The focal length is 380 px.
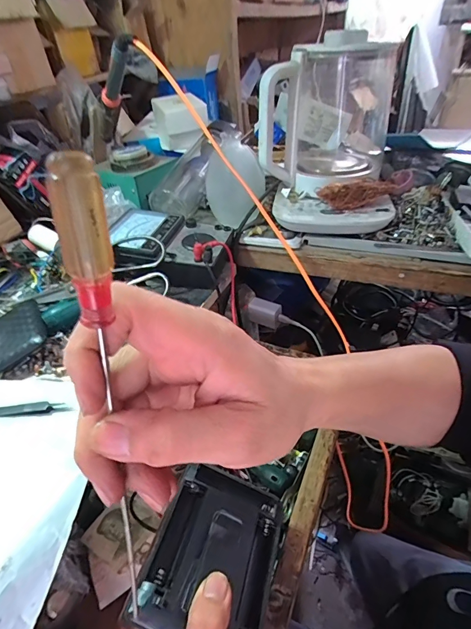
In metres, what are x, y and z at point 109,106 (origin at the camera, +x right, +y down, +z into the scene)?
(-0.181, -0.300, 0.543)

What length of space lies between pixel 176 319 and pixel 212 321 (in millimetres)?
16

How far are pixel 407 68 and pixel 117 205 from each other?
150.4 cm

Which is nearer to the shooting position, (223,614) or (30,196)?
(223,614)

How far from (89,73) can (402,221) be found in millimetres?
674

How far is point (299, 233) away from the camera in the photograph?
1.747 feet

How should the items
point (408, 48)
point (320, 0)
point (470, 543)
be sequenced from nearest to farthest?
point (470, 543), point (320, 0), point (408, 48)

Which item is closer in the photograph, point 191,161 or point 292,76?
point 292,76

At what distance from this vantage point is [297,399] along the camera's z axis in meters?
0.20

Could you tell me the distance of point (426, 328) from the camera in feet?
2.62

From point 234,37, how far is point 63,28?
362 mm

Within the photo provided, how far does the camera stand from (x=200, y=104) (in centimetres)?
71.4

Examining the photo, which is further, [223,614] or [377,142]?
[377,142]

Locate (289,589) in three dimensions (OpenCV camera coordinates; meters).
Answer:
(0.044, 0.223, 0.306)

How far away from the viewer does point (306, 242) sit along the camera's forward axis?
1.729ft

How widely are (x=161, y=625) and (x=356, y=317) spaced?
69.3cm

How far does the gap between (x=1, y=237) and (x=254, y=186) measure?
1.261 ft

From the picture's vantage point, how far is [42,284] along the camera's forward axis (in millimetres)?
507

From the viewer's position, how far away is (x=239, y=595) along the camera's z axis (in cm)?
25.5

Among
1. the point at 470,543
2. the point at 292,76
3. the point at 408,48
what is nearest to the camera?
the point at 292,76

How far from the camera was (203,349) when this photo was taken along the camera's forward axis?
0.16 m

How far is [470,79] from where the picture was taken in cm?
203.6

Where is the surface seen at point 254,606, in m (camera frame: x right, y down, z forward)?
(0.013, 0.199, 0.257)
